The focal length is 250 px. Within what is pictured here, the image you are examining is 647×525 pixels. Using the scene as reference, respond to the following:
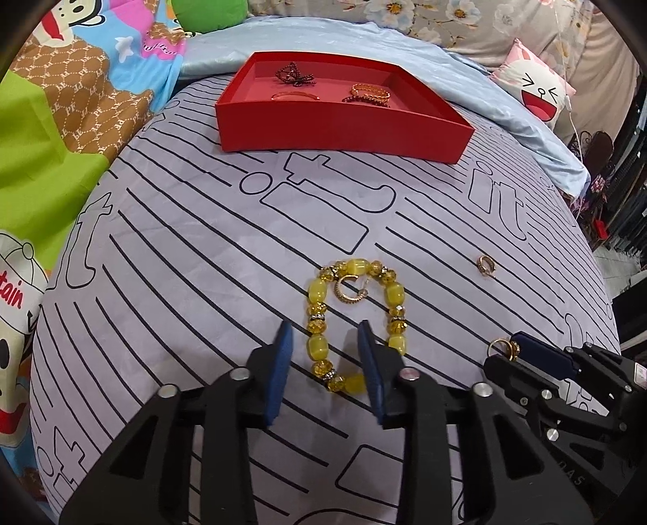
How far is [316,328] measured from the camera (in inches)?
5.06

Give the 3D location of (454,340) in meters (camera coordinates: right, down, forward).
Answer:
(0.081, 0.049, 0.134)

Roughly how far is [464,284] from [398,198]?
85 mm

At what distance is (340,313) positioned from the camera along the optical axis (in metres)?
0.14

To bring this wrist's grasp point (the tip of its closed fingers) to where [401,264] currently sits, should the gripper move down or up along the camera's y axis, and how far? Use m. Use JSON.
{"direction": "up", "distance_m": 0.033}

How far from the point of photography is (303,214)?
6.63 inches

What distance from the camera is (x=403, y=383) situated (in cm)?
7.2

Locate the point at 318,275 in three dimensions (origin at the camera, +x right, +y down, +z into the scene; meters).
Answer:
(-0.003, 0.008, 0.146)

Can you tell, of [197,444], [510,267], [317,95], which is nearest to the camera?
[197,444]

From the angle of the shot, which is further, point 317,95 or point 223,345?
point 317,95

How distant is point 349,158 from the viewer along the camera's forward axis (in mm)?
208

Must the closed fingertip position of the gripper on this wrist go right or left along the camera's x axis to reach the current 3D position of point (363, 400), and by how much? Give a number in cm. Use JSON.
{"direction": "right", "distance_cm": 2.1}

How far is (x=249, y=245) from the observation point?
15.1cm

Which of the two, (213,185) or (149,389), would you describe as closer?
(149,389)

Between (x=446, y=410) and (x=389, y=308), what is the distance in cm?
8.2

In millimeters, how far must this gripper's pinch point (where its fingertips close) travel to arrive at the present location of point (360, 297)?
29

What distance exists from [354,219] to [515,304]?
0.15 meters

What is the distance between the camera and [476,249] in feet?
0.57

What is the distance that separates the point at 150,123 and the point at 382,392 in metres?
0.36

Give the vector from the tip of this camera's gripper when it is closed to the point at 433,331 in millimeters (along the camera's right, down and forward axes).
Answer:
(67, 7, 6)

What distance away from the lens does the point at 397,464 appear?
0.09m

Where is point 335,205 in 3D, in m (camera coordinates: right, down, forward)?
(0.008, -0.041, 0.176)

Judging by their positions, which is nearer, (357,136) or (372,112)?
(372,112)

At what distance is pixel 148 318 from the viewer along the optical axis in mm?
117

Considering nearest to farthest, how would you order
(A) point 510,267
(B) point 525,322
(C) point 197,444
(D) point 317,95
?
(C) point 197,444 → (B) point 525,322 → (A) point 510,267 → (D) point 317,95

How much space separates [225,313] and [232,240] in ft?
0.16

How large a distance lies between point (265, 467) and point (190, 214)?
165 millimetres
